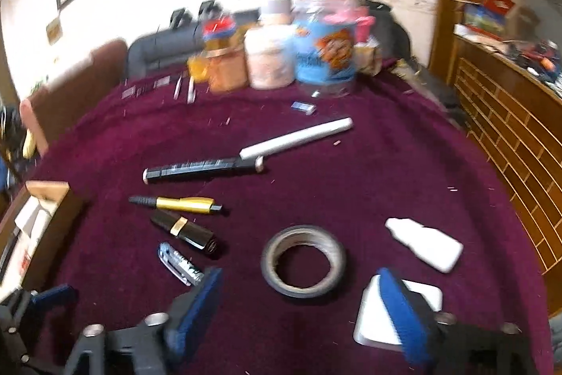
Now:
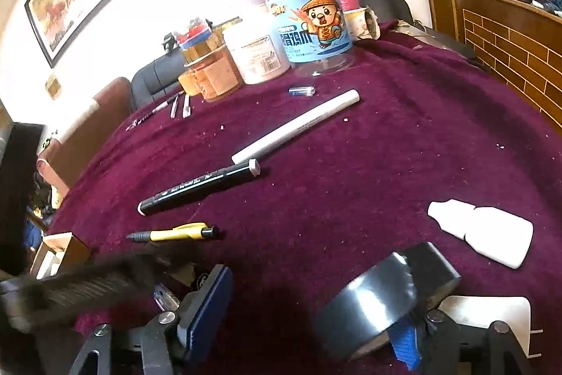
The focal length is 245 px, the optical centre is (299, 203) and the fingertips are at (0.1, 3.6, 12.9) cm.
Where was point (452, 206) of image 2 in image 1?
[406, 222]
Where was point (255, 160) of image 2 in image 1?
[261, 159]
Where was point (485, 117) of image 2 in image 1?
[446, 164]
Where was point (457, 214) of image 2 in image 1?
[408, 229]
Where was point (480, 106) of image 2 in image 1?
[444, 156]
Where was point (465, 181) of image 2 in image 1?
[420, 208]
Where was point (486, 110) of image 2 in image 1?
[447, 160]
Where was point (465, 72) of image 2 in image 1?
[441, 124]
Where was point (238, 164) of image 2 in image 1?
[245, 159]
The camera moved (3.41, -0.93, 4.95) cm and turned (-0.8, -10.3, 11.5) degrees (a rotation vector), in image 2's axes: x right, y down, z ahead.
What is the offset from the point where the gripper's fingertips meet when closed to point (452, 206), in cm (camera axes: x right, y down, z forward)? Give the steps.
Match in image 1: (406, 222)
Lens distortion: significant, but it mostly cancels in the depth
With the camera's turn undone = (406, 222) rotated by (0.8, 10.3, -11.5) degrees = (465, 192)
Disparity in y = 192 - 206 = -14 px
Pixels from centre = 192 - 203 = -11 px
Depth = (focal length * move down - pixels from centre * move ahead) / disparity = (245 * (-0.93) - (-11) * 4.95) / (-14) = (-227.85 - (-54.45)) / (-14) = -173.4 / (-14) = 12.4 cm
Right of the camera ~ 9.0 cm
Down from the camera ~ 0.2 cm
From the fingertips = (right, down, depth) - fingertips = (9.0, 0.2, 12.4) - (0.1, 3.6, 12.9) = (8.9, -3.4, -0.5) cm
Would the fingertips close on that exact spot? no
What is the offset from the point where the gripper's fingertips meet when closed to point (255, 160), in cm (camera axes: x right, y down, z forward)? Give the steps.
Match in image 1: (261, 159)
Lens distortion: small
With the camera's turn undone = (261, 159) rotated by (0.8, 10.3, -11.5) degrees = (297, 160)
Disparity in x = 297 - 255 = 42 px
Pixels from centre = 297 - 299 = -2 px
Depth = (focal length * move right - pixels from centre * move ahead) / disparity = (245 * 3.41 - (-2) * 4.95) / 42 = (835.45 - (-9.9)) / 42 = 845.35 / 42 = 20.1 cm
Right of the camera = (x - centre x) * depth / focal length = (255 - 299) * 20.1 / 245 = -3.6 cm
Down from the camera = (y - centre y) * depth / focal length = (160 - 203) * 20.1 / 245 = -3.5 cm
From the fingertips = (right, down, depth) - fingertips = (-3.6, -3.5, 20.1) - (0.1, 3.6, 12.9) = (-3.7, -7.1, 7.2) cm
Would the fingertips close on that exact spot? no
